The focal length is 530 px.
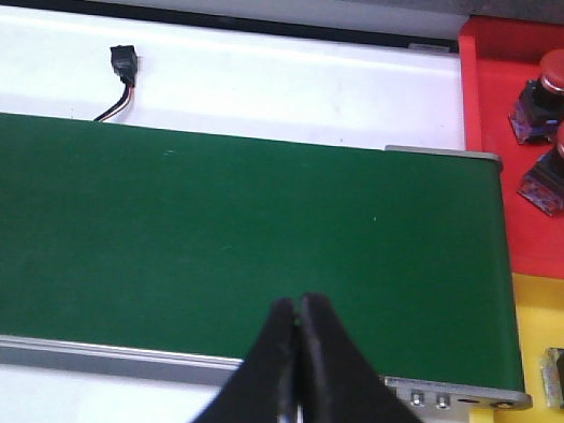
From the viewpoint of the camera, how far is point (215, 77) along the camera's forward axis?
47.8cm

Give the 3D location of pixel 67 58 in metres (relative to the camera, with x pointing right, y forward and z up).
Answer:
(-0.196, 0.488, 0.140)

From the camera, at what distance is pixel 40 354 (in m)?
0.32

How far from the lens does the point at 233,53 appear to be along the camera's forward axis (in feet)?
1.62

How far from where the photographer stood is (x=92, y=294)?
0.30 m

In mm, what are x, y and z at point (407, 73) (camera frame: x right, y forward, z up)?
(116, 481, 127)

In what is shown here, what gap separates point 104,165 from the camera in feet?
1.14

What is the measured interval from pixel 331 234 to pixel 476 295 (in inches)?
3.56

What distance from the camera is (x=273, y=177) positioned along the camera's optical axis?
343 millimetres

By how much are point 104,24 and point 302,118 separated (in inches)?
8.62

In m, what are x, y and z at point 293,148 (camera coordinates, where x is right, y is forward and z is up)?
(0.008, 0.353, 0.042)

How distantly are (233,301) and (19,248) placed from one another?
13.1 centimetres

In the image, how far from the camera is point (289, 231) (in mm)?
324

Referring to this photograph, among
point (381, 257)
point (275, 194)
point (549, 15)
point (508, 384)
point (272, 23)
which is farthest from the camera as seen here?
point (272, 23)

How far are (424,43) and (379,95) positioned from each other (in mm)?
81

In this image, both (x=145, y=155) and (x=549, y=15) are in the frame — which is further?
(x=549, y=15)

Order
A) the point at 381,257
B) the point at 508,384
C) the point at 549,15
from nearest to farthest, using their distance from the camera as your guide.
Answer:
the point at 508,384, the point at 381,257, the point at 549,15

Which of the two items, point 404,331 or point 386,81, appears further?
point 386,81

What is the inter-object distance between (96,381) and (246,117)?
0.23 metres

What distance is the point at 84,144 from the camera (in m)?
0.35

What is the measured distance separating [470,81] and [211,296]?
0.932 feet

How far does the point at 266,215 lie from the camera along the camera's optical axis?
329mm
